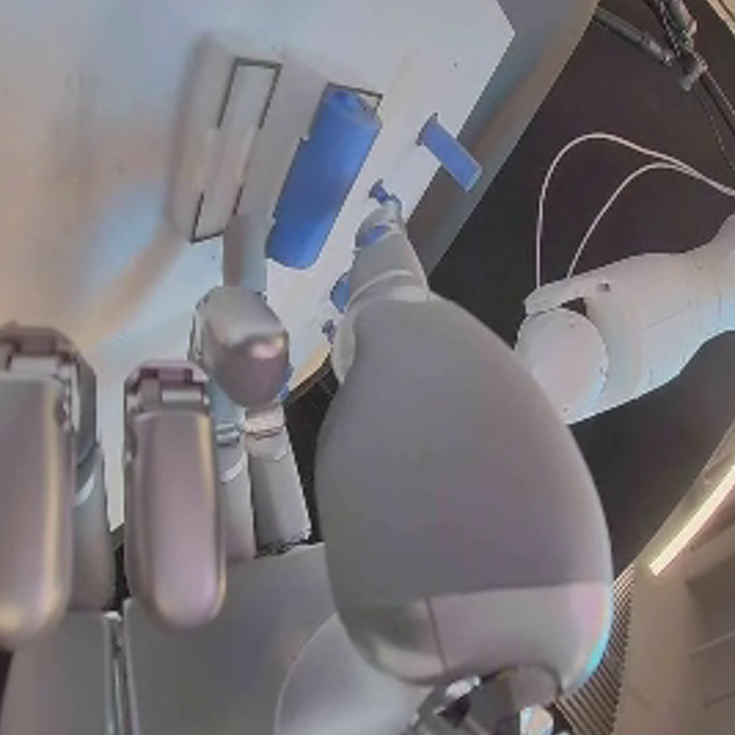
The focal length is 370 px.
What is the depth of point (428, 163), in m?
0.290
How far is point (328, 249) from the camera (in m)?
0.241
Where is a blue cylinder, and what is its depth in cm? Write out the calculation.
Location: (323, 174)
Edge pixels: (293, 165), (348, 190)
Size in pixels = √((348 - 293)² + (190 - 165)²) = 60 px
Physical size ≈ 2.2 cm
Distance from the camera = focal length · physical size / size in pixels = 370 · 2.2 / 60 = 13.6 cm
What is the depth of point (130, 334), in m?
0.147
